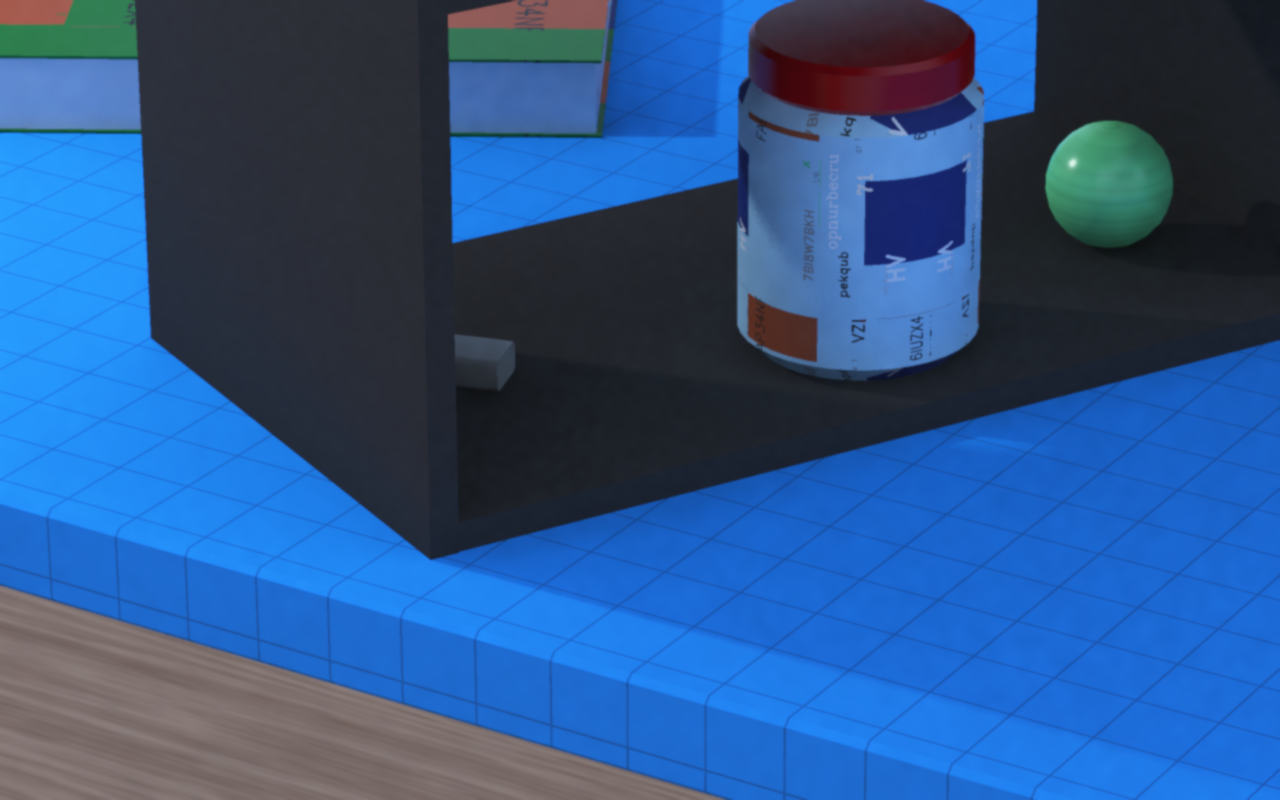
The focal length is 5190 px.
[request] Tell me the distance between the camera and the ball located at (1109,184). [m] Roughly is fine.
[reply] 1.6 m
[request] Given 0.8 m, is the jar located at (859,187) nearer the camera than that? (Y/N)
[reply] N
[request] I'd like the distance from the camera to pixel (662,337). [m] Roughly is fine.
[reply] 1.6 m
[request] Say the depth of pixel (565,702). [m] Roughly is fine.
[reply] 1.4 m
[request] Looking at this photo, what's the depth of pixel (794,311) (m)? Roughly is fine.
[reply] 1.5 m
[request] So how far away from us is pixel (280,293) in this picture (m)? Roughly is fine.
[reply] 1.5 m
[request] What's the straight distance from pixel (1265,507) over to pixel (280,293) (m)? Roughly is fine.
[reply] 0.3 m
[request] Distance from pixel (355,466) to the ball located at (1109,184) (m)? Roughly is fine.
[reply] 0.3 m
